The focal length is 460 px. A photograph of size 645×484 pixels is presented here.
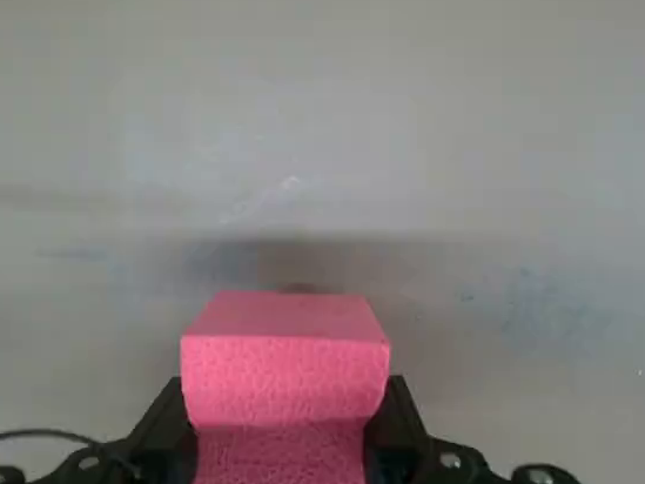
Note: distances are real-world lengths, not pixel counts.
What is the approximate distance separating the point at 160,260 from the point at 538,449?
0.891ft

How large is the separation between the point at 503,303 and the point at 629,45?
0.177 meters

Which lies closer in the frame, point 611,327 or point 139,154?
point 139,154

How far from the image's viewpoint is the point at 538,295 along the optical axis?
28.8 centimetres

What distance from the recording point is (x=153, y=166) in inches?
10.51

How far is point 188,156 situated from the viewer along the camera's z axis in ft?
0.879

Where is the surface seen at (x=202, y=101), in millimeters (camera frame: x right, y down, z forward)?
(-70, -82, 266)

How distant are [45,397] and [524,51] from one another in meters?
0.360

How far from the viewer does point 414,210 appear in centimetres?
27.9

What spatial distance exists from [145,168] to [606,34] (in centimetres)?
29.1

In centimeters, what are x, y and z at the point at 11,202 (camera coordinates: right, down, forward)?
(-18.3, -2.3, 26.3)

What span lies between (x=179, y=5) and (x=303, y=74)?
0.267ft

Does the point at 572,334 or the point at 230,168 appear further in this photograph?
the point at 572,334

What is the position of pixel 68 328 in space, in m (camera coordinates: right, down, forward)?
(-0.153, 0.052, 0.270)

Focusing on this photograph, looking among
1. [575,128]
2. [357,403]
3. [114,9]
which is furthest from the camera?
[575,128]

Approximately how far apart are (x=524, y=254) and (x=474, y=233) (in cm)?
3.6

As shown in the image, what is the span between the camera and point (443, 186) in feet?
0.917

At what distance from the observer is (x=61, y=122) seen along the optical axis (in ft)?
0.859

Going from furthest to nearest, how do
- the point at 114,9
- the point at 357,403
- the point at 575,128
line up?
the point at 575,128 → the point at 114,9 → the point at 357,403

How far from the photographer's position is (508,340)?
11.38 inches

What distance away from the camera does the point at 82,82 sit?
26.1 centimetres

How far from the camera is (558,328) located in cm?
29.1

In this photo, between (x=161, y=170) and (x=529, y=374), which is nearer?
(x=161, y=170)
